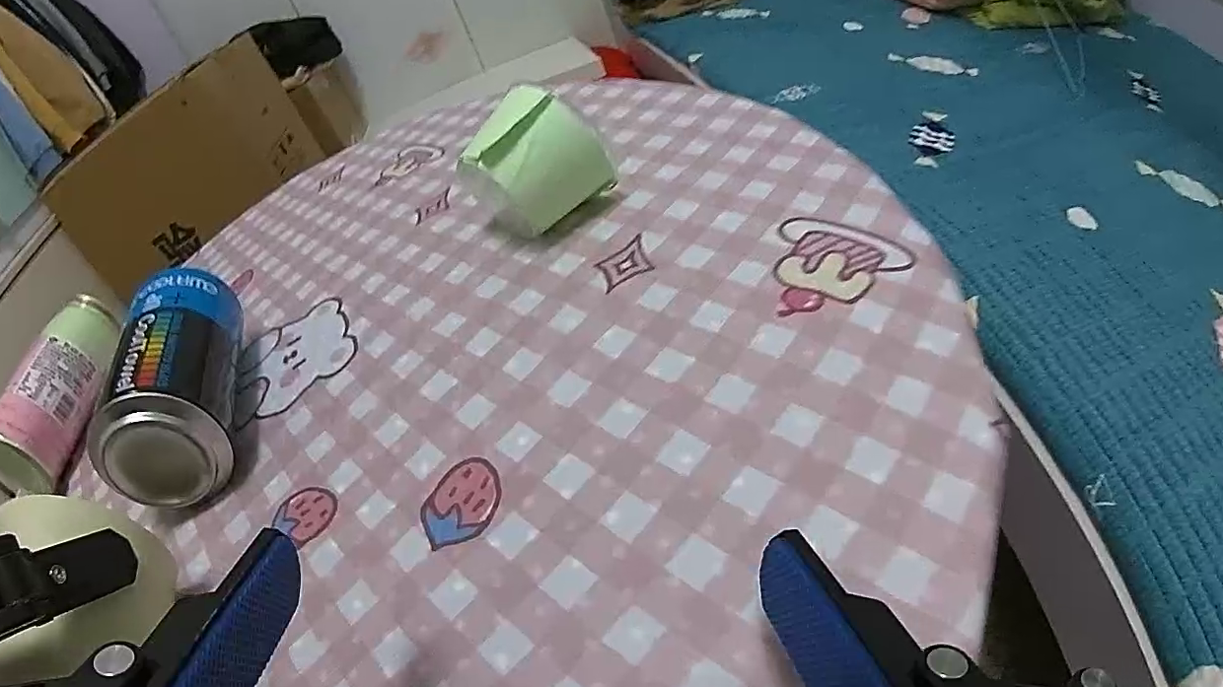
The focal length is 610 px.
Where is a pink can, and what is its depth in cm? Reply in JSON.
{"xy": [30, 438], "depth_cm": 28.0}
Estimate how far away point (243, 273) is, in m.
0.393
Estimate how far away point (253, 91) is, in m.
1.008
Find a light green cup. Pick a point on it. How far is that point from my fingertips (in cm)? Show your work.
Where the fingertips would meet: pixel (530, 537), depth ≈ 12.9 cm
Light green cup: pixel (534, 163), depth ≈ 23.7 cm
Ahead = object depth − fingertip depth = 23.7 − 12.9 = 10.8 cm
Right of the fingertips ≈ 0.3 cm
Down from the fingertips ≈ -12.0 cm
Straight-line distance = √(ahead² + right² + down²) = √(10.8² + 0.3² + (-12.0)²) = 16.1 cm
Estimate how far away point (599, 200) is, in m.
0.277
